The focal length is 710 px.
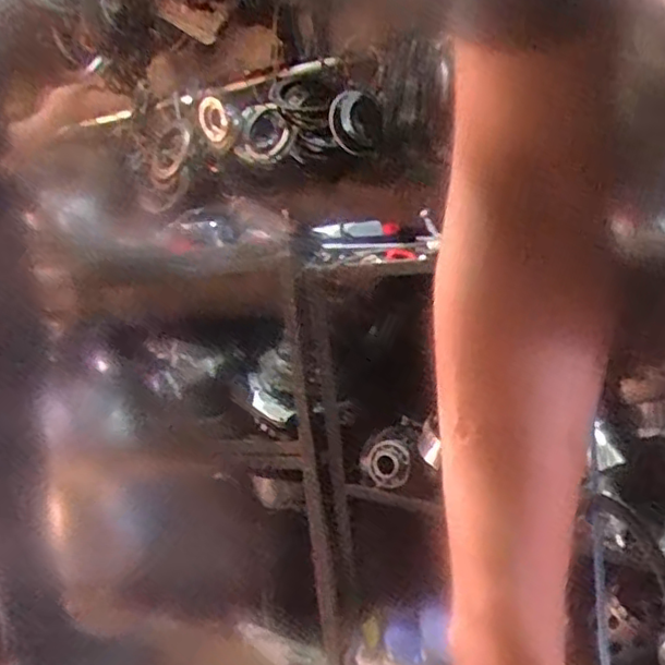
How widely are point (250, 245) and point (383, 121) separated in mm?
505

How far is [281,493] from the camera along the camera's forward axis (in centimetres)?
179.1

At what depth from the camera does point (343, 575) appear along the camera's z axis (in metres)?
1.45

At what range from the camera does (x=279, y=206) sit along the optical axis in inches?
85.07

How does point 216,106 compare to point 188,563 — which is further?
point 216,106

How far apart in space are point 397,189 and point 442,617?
1.07 metres

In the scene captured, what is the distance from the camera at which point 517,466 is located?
1.134 ft

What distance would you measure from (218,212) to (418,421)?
36.09 inches

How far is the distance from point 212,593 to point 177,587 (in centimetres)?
9.9

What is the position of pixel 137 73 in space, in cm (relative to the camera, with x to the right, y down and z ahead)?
(-62.9, -83.7, 228.3)

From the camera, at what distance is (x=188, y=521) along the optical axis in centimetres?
165.7

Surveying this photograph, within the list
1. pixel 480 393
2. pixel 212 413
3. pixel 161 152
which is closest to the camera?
pixel 480 393

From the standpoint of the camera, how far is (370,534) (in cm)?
146.9

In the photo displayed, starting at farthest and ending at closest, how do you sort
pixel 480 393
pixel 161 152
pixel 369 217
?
pixel 161 152 > pixel 369 217 > pixel 480 393

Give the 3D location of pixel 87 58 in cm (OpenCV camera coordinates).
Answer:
(-76.3, -85.5, 220.3)

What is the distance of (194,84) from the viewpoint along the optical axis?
6.875ft

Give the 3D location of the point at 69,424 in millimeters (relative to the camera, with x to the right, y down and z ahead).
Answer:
(-632, 221, 1695)

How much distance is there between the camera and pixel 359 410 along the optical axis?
147.9 cm

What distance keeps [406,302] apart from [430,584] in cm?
62.2

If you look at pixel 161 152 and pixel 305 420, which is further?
pixel 161 152

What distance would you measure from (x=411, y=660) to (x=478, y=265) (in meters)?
1.28

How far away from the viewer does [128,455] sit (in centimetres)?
151.7

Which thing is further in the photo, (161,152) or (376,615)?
(161,152)
